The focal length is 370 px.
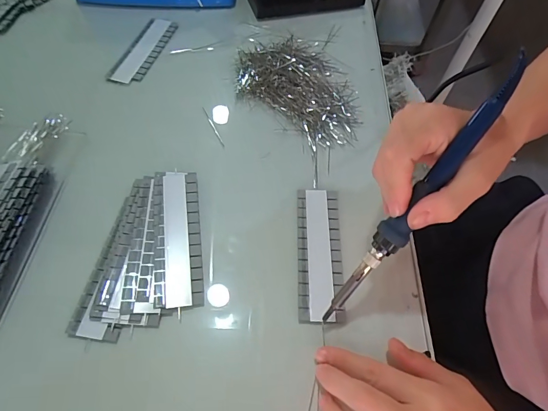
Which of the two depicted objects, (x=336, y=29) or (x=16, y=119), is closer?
(x=16, y=119)

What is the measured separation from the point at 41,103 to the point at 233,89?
20.5 cm

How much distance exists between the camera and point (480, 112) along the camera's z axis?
0.792 feet

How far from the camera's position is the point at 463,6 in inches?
50.73

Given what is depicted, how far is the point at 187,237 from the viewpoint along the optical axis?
12.89 inches

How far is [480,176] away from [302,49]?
11.95 inches

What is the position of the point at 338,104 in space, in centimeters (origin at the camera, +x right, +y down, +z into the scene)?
(7.4, -11.5, 42.9)

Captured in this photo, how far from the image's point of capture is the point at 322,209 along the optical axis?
35.5 cm

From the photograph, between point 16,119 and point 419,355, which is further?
point 16,119

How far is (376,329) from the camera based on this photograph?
0.988 feet

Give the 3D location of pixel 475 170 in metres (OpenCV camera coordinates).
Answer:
(0.133, -0.023, 0.249)

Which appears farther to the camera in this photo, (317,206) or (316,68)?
(316,68)

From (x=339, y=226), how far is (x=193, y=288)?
14.1cm

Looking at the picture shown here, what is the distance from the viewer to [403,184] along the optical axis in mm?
244

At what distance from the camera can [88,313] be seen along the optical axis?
0.288 m

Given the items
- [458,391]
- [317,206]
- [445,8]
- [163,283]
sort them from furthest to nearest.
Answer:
[445,8]
[317,206]
[163,283]
[458,391]

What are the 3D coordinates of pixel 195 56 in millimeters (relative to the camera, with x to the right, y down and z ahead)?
(-96, -183, 460)

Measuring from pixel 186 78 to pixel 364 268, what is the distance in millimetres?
307

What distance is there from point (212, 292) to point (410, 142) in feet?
0.620

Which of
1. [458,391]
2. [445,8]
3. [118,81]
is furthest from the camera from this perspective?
[445,8]

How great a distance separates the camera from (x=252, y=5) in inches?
20.39

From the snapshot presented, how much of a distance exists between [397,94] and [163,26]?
681 millimetres

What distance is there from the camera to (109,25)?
49.5cm
